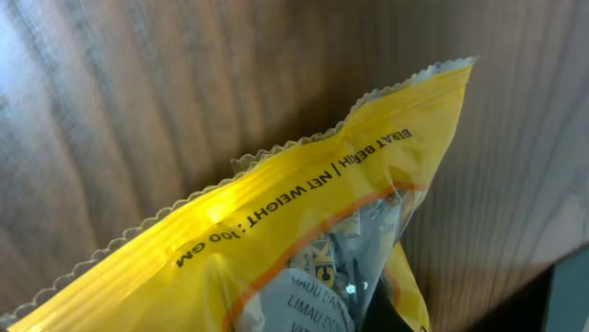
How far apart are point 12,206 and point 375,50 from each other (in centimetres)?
11.4

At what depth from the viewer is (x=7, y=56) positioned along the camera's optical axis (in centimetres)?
6.7

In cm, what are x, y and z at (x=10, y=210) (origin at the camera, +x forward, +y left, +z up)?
(7.8, 7.5, -1.2)

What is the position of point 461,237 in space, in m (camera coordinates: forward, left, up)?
(0.159, -0.088, -0.038)

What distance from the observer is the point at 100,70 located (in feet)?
0.242

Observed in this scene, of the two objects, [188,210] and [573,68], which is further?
[573,68]

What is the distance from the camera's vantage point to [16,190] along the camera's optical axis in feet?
0.252

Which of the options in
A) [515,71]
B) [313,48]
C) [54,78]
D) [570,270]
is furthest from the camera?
[570,270]

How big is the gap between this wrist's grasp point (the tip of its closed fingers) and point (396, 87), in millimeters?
73

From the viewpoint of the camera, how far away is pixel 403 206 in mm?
91

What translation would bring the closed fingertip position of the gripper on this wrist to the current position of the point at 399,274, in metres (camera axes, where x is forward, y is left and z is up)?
(0.003, -0.035, -0.002)

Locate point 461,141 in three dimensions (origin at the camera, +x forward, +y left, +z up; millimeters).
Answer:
(131, -73, 11)

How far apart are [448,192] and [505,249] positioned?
80 mm

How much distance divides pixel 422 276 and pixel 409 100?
10.5cm

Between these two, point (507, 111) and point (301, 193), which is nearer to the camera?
point (301, 193)

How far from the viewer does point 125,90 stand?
0.254 feet

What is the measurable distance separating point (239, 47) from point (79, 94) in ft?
0.139

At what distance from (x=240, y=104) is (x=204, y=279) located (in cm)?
5.0

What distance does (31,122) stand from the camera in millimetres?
73

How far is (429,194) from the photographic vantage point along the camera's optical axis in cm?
13.6

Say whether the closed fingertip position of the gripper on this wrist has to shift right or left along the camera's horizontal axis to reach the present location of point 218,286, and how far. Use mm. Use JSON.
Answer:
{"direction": "left", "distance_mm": 18}

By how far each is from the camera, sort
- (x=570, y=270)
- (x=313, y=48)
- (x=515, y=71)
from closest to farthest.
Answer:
(x=313, y=48)
(x=515, y=71)
(x=570, y=270)

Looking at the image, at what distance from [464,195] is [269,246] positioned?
0.372ft

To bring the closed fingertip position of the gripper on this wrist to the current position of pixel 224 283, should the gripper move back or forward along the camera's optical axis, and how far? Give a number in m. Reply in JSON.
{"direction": "back", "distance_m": 0.024}

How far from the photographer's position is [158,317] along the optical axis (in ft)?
0.231

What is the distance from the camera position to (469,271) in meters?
0.176

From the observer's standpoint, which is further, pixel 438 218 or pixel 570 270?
pixel 570 270
